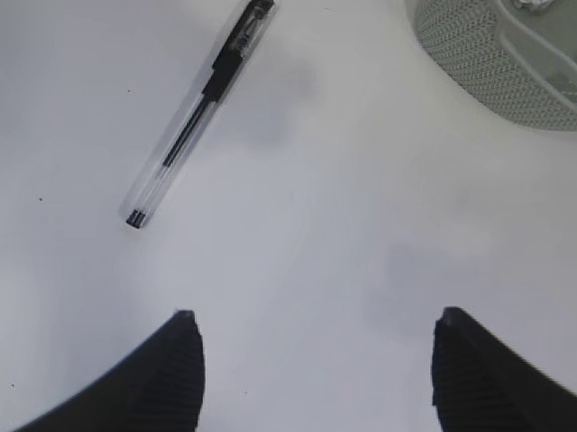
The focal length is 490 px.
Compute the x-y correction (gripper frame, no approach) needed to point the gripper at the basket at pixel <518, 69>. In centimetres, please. right 11.1, up 3.8
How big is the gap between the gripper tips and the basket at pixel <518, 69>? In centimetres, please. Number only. 20.7
